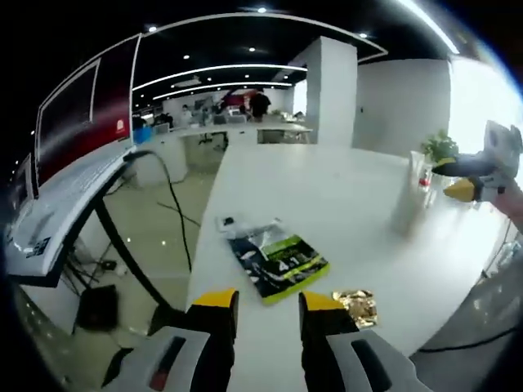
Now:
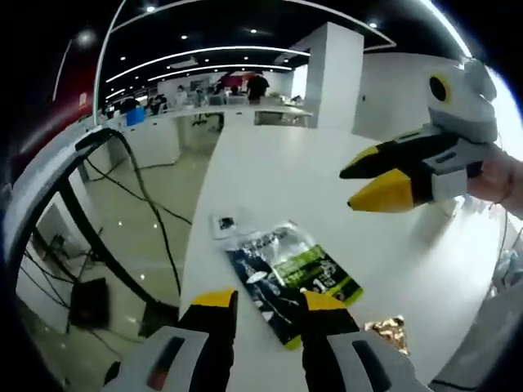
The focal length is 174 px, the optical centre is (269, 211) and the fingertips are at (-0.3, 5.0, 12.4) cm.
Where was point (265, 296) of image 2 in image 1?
[253, 266]
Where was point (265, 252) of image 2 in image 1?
[256, 239]
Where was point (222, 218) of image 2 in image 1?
[225, 218]
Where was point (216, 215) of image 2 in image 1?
[221, 216]
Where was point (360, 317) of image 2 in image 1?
[329, 287]
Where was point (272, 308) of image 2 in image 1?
[258, 274]
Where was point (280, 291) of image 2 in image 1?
[264, 264]
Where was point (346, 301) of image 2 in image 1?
[315, 273]
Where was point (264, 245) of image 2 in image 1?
[255, 235]
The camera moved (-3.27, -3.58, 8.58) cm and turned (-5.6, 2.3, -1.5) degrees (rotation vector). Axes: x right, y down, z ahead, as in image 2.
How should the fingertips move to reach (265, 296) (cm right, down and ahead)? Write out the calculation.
Same point in image 1: (253, 266)
Lens distortion: too large to triangulate
Depth by eye ≈ 18.0 cm
Right of the camera ≈ -0.5 cm
Down from the camera ≈ 9.6 cm
Offset = (right, down, depth) - fingertips = (-0.5, 9.6, 18.0) - (-0.3, 5.0, 12.4) = (-0.2, 4.6, 5.6) cm
Would closing now pinch that exact spot? no
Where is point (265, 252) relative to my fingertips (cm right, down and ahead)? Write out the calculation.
Same point in image 1: (256, 239)
Lens distortion: small
Without the rotation = (256, 239) rotated by (5.6, -2.3, 1.5) degrees = (249, 221)
Disparity in y = 221 - 252 = -31 px
Pixels from centre = 221 - 211 = 10 px
Depth = (focal length * move down - pixels from centre * move ahead) / disparity = (174 * (-3.58) - 10 * 8.58) / (-31) = (-622.92 - 85.8) / (-31) = -708.72 / (-31) = 22.9 cm
Right of the camera = (x - centre x) * depth / focal length = (265 - 269) * 22.9 / 174 = -0.5 cm
Down from the camera = (y - centre y) * depth / focal length = (252 - 211) * 22.9 / 174 = 5.4 cm
Offset = (right, down, depth) - fingertips = (-0.5, 5.4, 22.9) - (-0.3, 5.0, 12.4) = (-0.2, 0.4, 10.5) cm
Would closing now pinch that exact spot? no
